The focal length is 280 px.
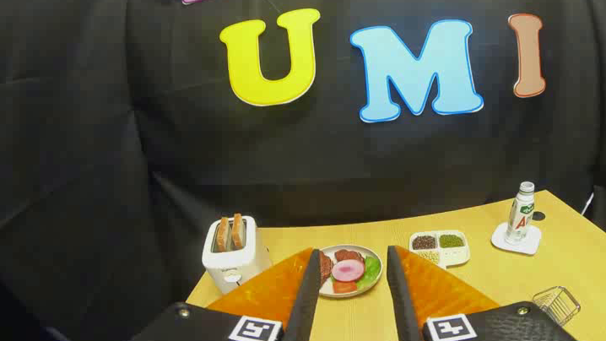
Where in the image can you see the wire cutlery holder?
(558, 304)

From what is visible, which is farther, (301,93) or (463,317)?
(301,93)

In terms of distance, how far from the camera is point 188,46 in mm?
759

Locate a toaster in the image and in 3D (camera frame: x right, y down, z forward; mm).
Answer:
[235,257], at (-137, 195, 507)

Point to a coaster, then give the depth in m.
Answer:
(524, 246), 0.544 m

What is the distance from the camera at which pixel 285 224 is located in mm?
918

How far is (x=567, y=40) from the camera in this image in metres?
0.532

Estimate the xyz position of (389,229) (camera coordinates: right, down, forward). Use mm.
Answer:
(255, 210, 796)

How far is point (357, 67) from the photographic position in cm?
71.5

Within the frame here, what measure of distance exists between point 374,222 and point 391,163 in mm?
226

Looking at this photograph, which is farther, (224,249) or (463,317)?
(224,249)

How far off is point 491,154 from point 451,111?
8.94 inches

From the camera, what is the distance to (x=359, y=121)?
2.524 ft

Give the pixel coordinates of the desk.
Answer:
[596, 269]

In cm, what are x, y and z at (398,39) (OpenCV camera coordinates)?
(26.0, -42.6, 66.6)

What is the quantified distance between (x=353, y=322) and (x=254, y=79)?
75.6cm

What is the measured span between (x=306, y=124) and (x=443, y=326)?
76.0 cm

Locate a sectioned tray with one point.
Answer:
(439, 247)

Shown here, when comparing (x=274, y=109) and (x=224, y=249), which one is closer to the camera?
(x=224, y=249)

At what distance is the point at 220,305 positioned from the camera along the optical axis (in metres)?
0.092

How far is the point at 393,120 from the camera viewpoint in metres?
0.753

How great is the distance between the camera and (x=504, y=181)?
77.3cm
